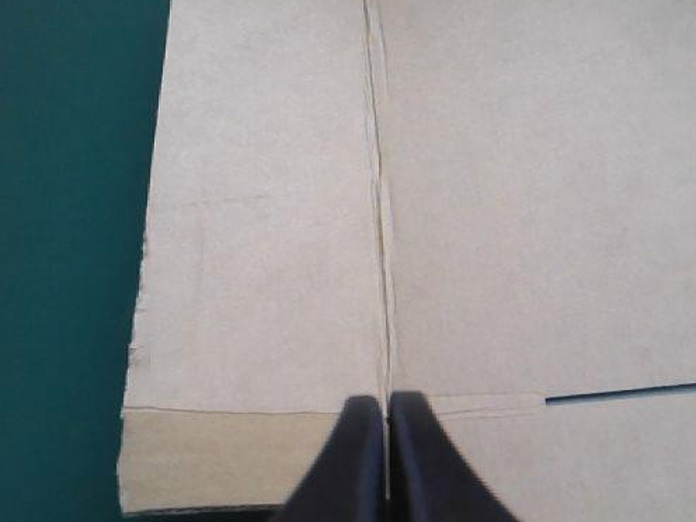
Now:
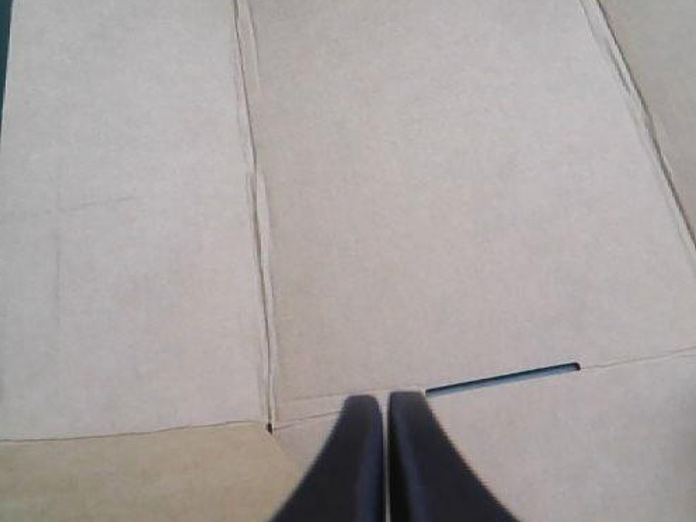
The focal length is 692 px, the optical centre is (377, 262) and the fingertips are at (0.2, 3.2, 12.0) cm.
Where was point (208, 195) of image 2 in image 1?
[336, 197]
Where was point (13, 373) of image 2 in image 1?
[159, 348]
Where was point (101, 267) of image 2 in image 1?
[239, 257]
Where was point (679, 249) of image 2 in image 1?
out of view
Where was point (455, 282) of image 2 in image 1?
[577, 294]
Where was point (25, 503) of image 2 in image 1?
[176, 458]
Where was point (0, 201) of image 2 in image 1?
[154, 192]
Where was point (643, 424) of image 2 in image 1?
out of view
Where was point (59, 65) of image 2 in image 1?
[208, 72]
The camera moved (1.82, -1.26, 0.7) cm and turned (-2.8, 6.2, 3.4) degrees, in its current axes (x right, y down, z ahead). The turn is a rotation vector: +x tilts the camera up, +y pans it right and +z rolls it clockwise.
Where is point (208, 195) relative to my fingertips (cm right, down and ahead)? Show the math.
In image 1: (336, 197)
Lens distortion: small
Without the rotation = (336, 197) rotated by (2.8, -6.2, -3.4) degrees = (255, 166)
Parallax in x = 255 - 208 = 47 px
Pixels from centre = 255 - 377 = -122 px
Depth = (focal length * move right - pixels from centre * move ahead) / parallax = (692 * 1.82 - (-122) * 0.7) / 47 = (1259.44 - (-85.4)) / 47 = 1344.84 / 47 = 28.6 cm
Right of the camera = (x - centre x) * depth / focal length = (208 - 377) * 28.6 / 692 = -7.0 cm
Down from the camera = (y - centre y) * depth / focal length = (195 - 262) * 28.6 / 692 = -2.8 cm
Offset = (right, down, depth) - fingertips = (-7.0, -2.8, 28.6) - (0.2, 3.2, 12.0) = (-7.2, -6.0, 16.6) cm
Would closing now pinch that exact spot? no
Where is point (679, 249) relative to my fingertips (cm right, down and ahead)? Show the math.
In image 1: out of view, so can't triangulate
Depth by eye ~ 27.1 cm
Right of the camera = (x - centre x) * depth / focal length = (679 - 377) * 27.1 / 692 = 11.8 cm
Down from the camera = (y - centre y) * depth / focal length = (249 - 262) * 27.1 / 692 = -0.5 cm
Offset = (right, down, depth) - fingertips = (11.8, -0.5, 27.1) - (0.2, 3.2, 12.0) = (11.6, -3.7, 15.1) cm
Would closing now pinch that exact spot? no
